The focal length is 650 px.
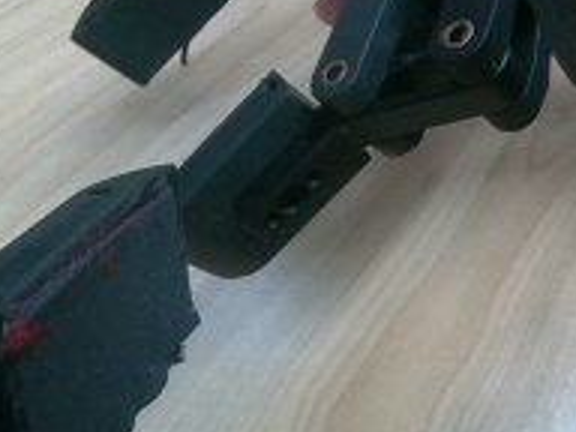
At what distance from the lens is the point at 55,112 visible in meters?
0.233

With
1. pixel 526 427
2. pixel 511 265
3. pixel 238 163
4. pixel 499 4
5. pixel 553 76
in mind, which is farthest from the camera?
pixel 553 76

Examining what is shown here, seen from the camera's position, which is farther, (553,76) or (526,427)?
(553,76)

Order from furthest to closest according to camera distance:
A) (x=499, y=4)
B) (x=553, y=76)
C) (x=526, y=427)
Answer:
1. (x=553, y=76)
2. (x=526, y=427)
3. (x=499, y=4)

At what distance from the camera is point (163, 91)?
9.39 inches

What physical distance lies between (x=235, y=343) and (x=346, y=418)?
35 millimetres

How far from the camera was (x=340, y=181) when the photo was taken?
117 millimetres

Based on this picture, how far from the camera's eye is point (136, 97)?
9.34 inches

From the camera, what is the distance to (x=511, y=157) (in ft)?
0.703

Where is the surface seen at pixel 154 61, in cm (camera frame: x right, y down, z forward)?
(-3.5, -4.2, 18.6)

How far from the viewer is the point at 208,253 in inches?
4.70

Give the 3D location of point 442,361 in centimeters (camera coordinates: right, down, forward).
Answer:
(4.1, 3.9, 17.0)

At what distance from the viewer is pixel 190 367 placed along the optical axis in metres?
0.174

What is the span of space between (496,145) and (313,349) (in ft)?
0.324

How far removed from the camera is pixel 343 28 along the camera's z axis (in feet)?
0.341

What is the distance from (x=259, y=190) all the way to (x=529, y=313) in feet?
0.332

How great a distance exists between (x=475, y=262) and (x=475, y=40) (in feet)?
0.374

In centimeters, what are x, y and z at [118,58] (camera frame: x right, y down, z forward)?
(-4.4, -4.2, 18.3)

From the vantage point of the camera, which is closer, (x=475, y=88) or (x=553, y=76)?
(x=475, y=88)

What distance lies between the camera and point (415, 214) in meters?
0.201

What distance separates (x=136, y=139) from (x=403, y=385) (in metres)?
0.118
